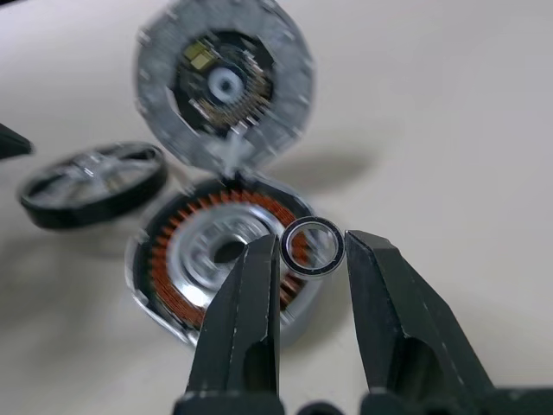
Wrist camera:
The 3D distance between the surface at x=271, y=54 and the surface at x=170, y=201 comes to 3.6 inches.
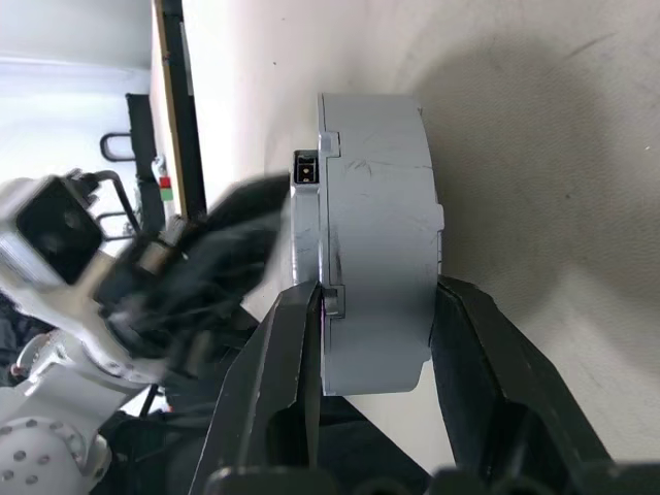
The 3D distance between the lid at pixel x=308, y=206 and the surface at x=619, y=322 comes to 2.9 inches.
